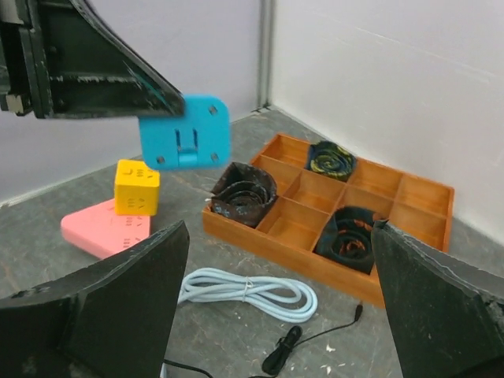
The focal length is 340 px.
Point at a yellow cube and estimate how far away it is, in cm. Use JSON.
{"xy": [138, 179], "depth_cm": 48.2}
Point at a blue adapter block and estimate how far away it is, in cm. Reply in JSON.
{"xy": [186, 142], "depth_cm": 25.2}
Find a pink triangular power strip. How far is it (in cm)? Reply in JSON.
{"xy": [100, 231], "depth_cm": 46.9}
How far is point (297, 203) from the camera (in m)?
0.534
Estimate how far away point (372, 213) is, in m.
0.483
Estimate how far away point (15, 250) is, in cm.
48.3
